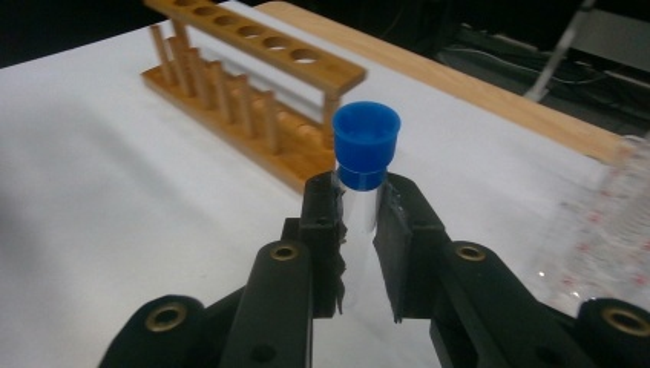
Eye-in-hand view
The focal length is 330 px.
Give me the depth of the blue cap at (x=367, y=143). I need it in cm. 6.5 centimetres.
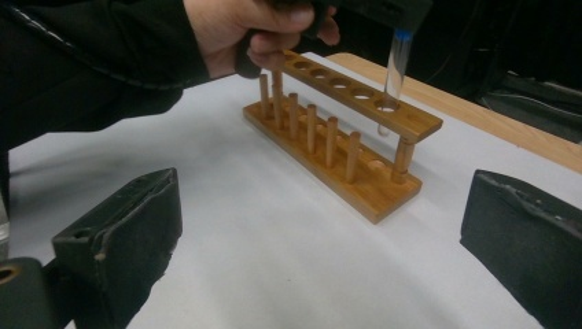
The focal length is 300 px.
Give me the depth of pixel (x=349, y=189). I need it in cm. 28.7 centimetres.
